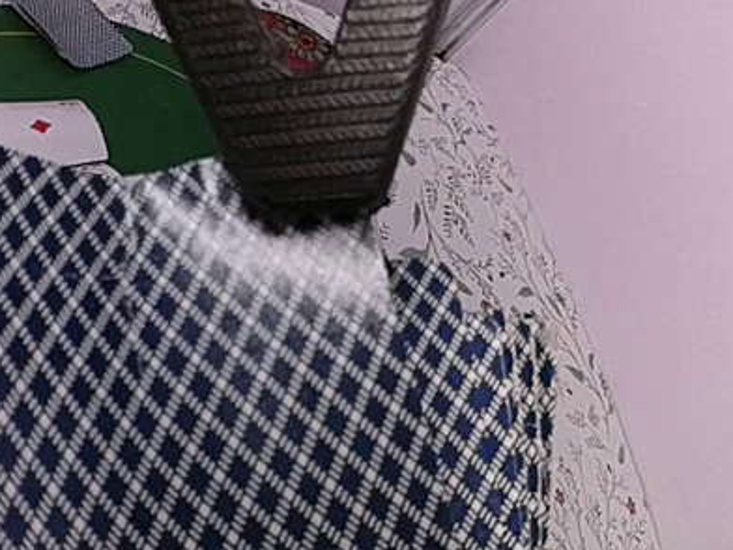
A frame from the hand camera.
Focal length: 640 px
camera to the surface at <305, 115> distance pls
Roughly 0.064 meters.
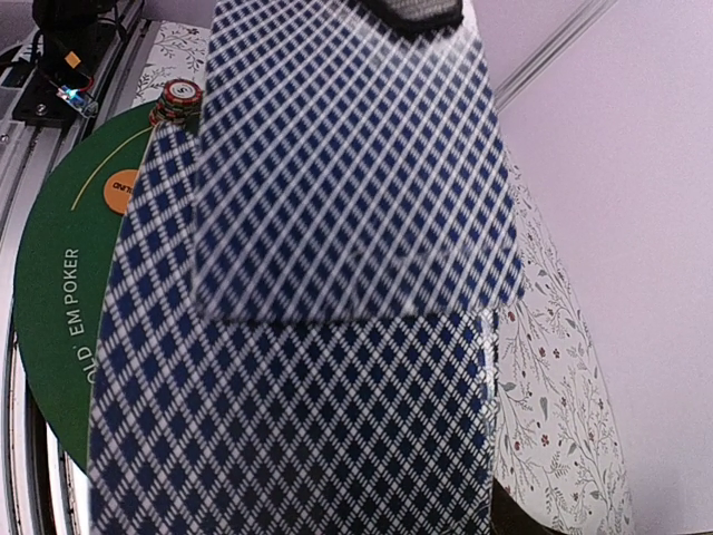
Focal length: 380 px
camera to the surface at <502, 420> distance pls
Roughly 0.382 meters.
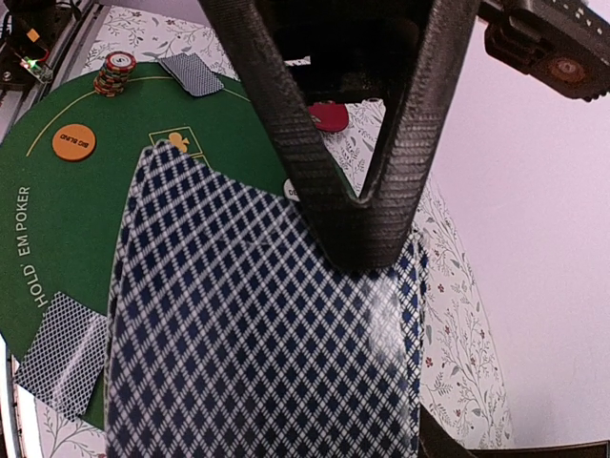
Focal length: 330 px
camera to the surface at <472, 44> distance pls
Roughly 0.605 meters.
